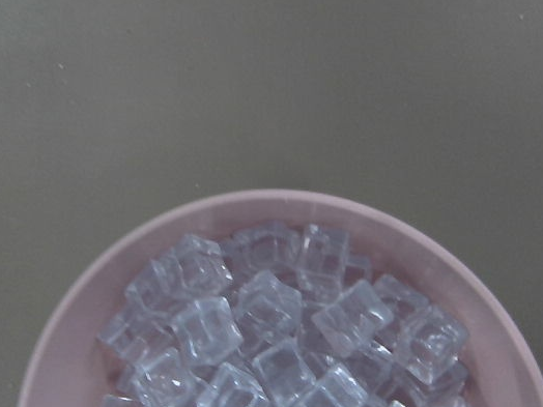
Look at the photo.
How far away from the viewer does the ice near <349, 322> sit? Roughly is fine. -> 21 cm
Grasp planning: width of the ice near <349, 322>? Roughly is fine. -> 3 cm
